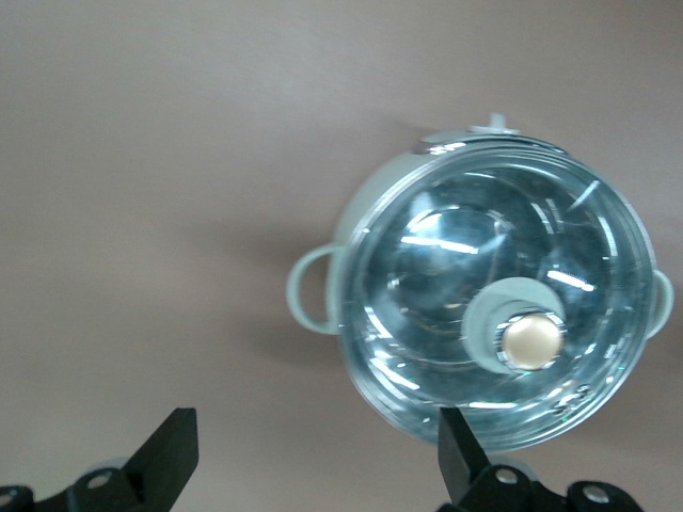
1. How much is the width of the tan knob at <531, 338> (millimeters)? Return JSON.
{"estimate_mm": 39}
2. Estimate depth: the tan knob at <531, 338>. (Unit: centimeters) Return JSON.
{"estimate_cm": 25.2}
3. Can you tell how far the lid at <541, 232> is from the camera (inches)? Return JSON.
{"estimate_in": 13.9}
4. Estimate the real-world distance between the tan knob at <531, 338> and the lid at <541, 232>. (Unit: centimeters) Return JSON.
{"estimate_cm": 13.6}
